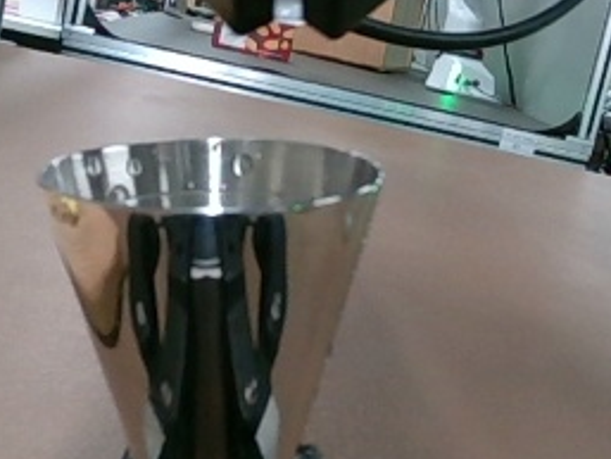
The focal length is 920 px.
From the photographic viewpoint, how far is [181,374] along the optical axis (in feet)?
0.359

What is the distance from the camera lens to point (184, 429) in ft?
0.373

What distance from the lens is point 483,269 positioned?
0.663 metres

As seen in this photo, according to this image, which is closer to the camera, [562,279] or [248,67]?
[562,279]

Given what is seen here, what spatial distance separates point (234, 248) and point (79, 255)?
0.78 inches

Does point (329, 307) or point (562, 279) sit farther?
point (562, 279)

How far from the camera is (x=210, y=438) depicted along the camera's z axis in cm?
11.5

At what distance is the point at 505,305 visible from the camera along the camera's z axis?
0.582m

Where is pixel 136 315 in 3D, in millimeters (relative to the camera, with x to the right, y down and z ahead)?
(-19, 10, 107)

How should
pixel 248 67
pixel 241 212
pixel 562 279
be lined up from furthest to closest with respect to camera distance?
pixel 248 67 → pixel 562 279 → pixel 241 212

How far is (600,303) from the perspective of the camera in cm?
64.6

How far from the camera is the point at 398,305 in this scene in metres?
0.531

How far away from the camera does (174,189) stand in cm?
13.5

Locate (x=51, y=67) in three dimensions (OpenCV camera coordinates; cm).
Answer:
(-34.7, -22.1, 123.2)

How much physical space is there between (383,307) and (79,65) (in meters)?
0.940

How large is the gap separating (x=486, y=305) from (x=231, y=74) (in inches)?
56.40

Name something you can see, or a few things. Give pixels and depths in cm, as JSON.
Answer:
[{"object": "cone cup", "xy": [205, 286], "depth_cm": 10.4}]

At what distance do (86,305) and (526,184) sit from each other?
3.595ft
